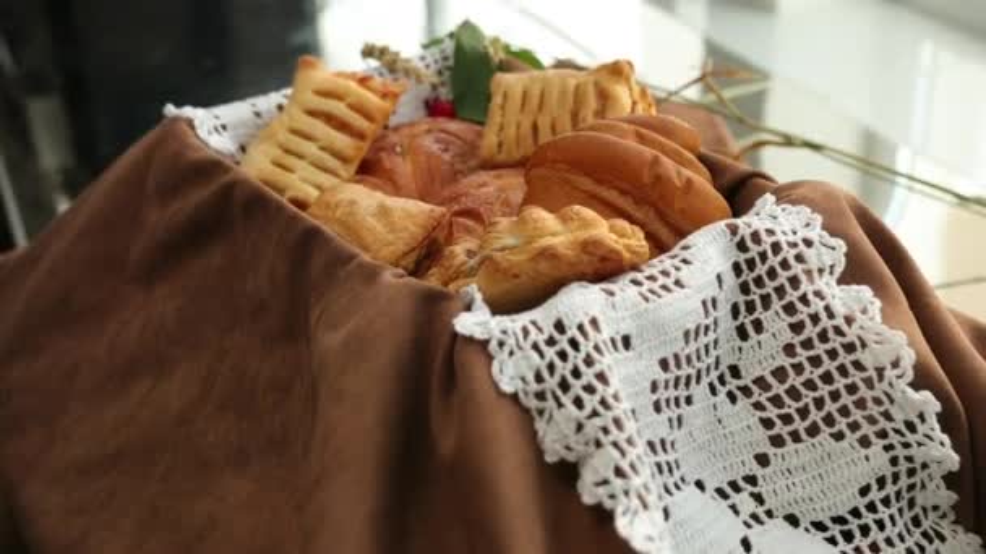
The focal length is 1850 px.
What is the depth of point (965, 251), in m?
1.352
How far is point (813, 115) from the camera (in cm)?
157.6
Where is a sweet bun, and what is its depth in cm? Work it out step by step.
Pixel: (623, 185)
Endpoints: (531, 159), (730, 216)
Apparent span = sqrt((730 - 531)^2 + (216 - 159)^2) = 207 px
Actual span: about 11.7 cm
Depth = focal length * actual span / apparent span = 1850 * 11.7 / 207 = 104.6 cm
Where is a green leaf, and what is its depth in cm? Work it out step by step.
Pixel: (471, 73)
Endpoints: (471, 21), (472, 120)
Apparent span = sqrt((472 - 471)^2 + (120 - 21)^2) = 99 px
Actual span: about 7.0 cm
Depth = focal length * actual span / apparent span = 1850 * 7.0 / 99 = 130.8 cm
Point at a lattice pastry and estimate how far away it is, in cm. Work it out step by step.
Pixel: (555, 106)
Endpoints: (484, 130), (636, 81)
Apparent span = sqrt((636 - 484)^2 + (130 - 81)^2) = 160 px
Actual span: about 10.2 cm
Depth = focal length * actual span / apparent span = 1850 * 10.2 / 160 = 117.9 cm
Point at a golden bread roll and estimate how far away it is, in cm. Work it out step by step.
Pixel: (544, 256)
Endpoints: (433, 277), (643, 235)
Apparent span = sqrt((643 - 433)^2 + (277 - 235)^2) = 214 px
Actual span: about 11.5 cm
Depth = focal length * actual span / apparent span = 1850 * 11.5 / 214 = 99.4 cm
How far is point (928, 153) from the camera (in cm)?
150.9
